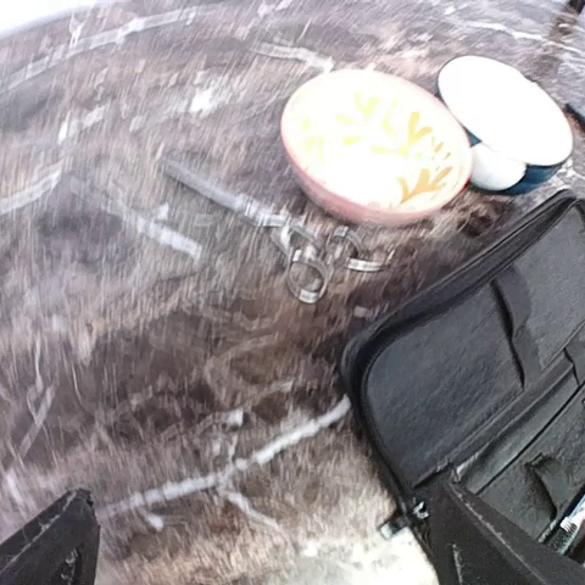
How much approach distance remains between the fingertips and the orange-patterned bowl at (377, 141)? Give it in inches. 9.1
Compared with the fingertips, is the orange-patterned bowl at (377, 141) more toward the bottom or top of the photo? top
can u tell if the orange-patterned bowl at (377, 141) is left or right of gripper right
